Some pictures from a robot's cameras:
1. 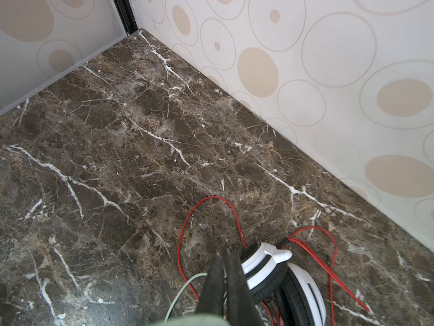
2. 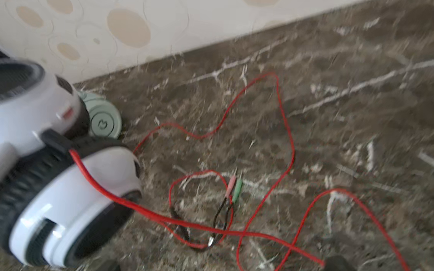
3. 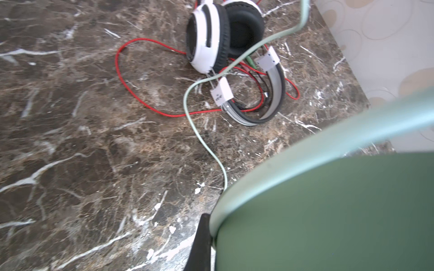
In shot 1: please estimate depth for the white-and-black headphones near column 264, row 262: Approximately 26.9 cm
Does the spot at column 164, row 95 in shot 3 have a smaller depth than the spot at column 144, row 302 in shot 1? Yes
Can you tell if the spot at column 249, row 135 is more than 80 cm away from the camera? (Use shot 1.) No
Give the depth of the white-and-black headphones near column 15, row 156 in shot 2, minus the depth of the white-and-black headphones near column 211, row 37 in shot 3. -5.8 cm
